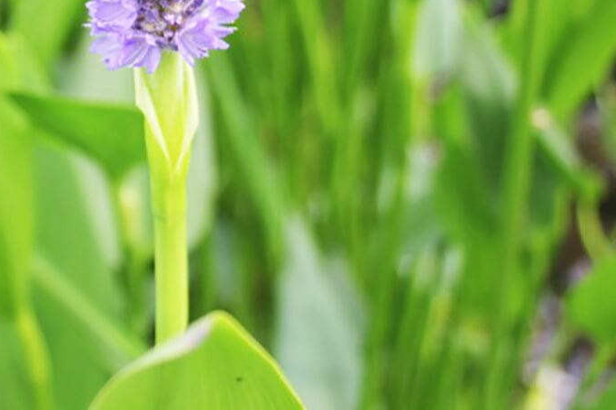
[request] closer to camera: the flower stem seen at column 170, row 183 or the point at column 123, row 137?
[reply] the flower stem seen at column 170, row 183
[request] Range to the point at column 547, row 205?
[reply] 63.4 cm
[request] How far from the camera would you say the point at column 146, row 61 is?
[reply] 38.3 cm
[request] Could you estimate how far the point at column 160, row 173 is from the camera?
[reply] 39.3 cm
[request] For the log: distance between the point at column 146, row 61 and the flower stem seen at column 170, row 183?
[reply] 3.0 cm
